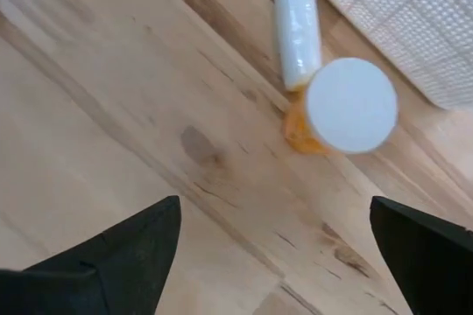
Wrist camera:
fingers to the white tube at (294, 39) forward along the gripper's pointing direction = 9.8 centimeters
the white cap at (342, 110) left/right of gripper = Right
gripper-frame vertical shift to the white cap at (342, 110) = 3.0 centimeters up
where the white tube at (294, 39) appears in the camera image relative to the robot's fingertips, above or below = Above
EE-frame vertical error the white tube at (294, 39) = 6.3 centimeters up
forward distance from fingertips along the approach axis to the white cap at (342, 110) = 3.6 centimeters
